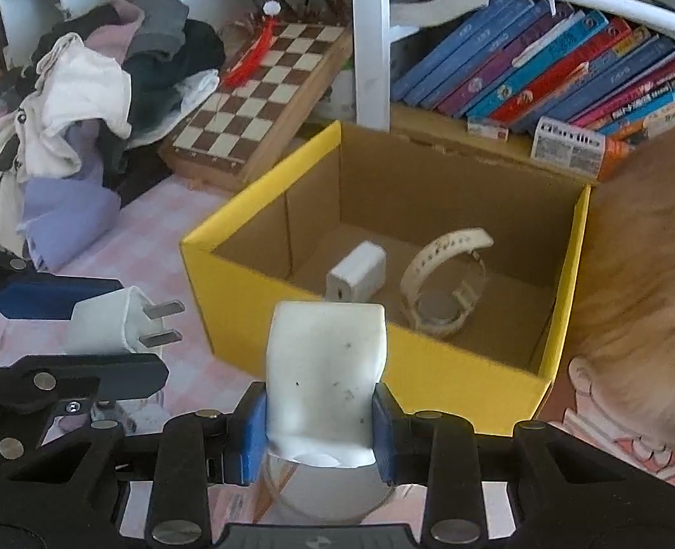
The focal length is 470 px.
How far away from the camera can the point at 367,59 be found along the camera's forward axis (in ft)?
1.763

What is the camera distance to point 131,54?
56.1cm

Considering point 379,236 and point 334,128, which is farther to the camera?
point 379,236

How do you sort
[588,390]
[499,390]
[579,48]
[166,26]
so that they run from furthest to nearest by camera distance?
[166,26], [579,48], [588,390], [499,390]

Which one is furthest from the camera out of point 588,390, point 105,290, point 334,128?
point 334,128

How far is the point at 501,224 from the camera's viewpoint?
1.325 ft

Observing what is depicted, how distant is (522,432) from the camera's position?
0.279 ft

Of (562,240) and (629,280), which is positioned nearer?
(629,280)

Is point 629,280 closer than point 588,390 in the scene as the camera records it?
Yes

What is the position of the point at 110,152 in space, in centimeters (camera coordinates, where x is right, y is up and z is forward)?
(-28.2, 15.4, 53.4)

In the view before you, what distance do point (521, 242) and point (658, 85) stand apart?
28.9cm

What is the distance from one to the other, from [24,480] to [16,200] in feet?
2.242

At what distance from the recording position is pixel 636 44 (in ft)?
1.388

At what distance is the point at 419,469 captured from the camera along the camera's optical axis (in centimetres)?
9.6

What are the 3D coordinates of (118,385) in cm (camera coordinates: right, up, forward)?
(-7.2, -3.6, 14.1)

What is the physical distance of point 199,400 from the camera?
1.119 feet

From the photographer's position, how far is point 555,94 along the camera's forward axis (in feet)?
1.681

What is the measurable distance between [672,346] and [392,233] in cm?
29.1

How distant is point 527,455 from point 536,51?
559 mm

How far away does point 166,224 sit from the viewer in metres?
0.514

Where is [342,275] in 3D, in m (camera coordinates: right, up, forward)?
(0.004, -0.001, 0.377)

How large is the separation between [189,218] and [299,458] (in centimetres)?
43.1

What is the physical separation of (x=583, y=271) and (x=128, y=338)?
13.17 inches
